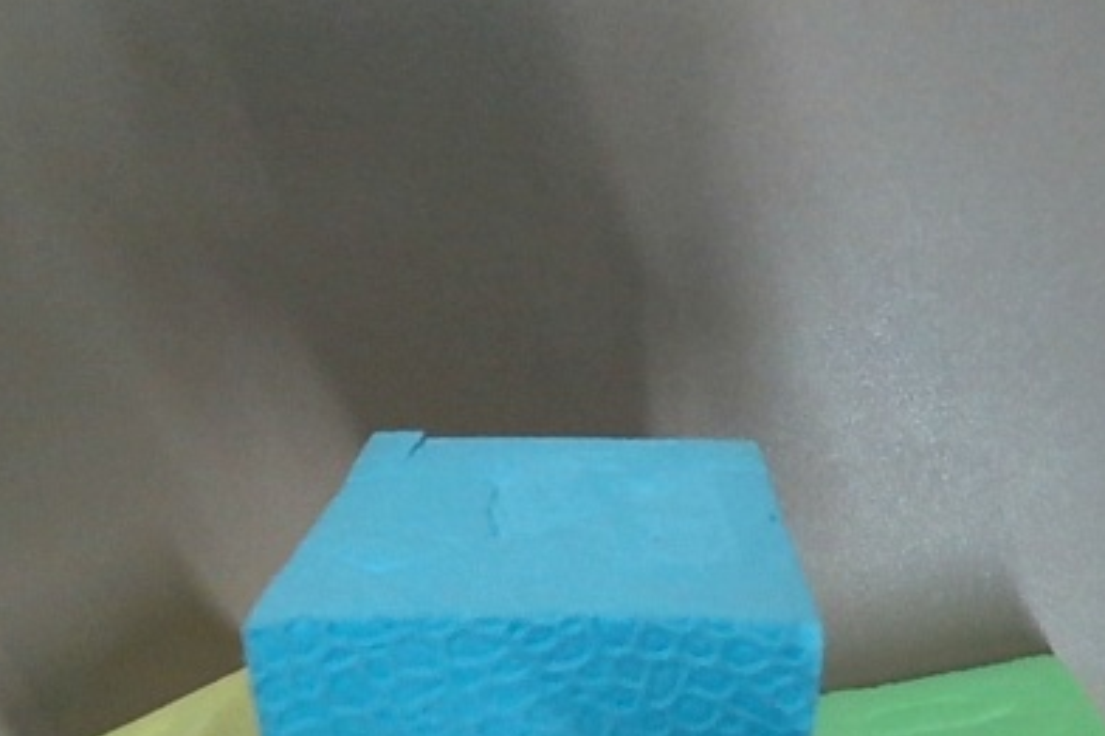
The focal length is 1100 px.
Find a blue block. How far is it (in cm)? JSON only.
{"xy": [539, 655], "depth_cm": 11.2}
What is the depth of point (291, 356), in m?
0.238
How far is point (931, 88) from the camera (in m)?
0.222
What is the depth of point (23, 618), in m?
0.252
